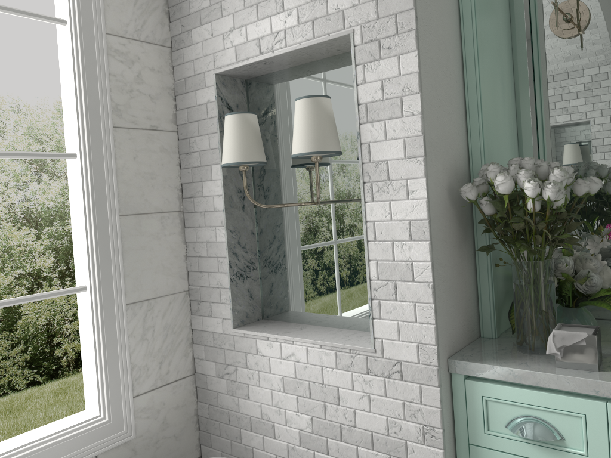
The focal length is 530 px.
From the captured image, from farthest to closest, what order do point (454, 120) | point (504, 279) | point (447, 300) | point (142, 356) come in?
1. point (142, 356)
2. point (504, 279)
3. point (454, 120)
4. point (447, 300)

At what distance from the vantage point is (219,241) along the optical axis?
228cm

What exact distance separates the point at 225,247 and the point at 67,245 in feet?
18.9

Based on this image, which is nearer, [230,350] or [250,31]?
[250,31]

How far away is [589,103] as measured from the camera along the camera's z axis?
2079 millimetres

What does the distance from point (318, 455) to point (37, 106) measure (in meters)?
6.54

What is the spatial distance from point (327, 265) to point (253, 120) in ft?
2.15

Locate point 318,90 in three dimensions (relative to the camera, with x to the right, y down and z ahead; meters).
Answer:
(0.05, -0.47, 2.14)

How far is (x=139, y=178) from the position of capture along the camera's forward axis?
2248 mm

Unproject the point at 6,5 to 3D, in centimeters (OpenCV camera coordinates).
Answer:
(-381, -257, 672)

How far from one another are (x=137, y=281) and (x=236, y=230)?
0.46m

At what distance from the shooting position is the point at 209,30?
2.25 meters

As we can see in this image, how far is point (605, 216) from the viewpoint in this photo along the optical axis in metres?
2.07

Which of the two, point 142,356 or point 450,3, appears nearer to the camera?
point 450,3

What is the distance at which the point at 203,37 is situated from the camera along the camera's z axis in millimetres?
2274

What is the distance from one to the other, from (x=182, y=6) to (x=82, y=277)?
1242 mm

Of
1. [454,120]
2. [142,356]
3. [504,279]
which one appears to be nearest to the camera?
[454,120]

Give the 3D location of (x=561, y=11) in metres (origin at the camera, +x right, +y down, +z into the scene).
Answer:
(0.97, -0.74, 1.99)

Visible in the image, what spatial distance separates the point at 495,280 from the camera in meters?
1.94

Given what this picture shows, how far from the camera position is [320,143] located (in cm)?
180

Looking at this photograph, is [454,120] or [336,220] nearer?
[454,120]

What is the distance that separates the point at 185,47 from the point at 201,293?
110 centimetres

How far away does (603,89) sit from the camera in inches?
80.6
